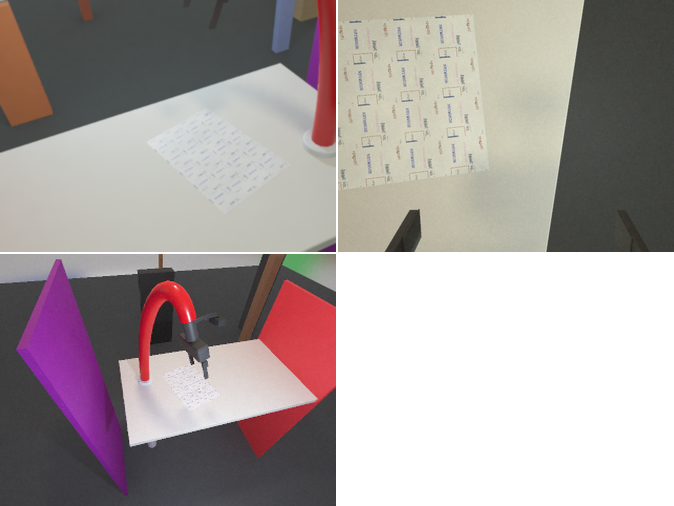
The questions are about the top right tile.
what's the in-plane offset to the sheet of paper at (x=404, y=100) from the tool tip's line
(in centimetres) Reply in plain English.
The gripper is lined up with the sheet of paper at (x=404, y=100) once it moves 14.7 cm left and 0.9 cm up.
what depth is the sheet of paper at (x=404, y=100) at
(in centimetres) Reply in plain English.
Judging by eye, the sheet of paper at (x=404, y=100) is 44.4 cm from the camera.
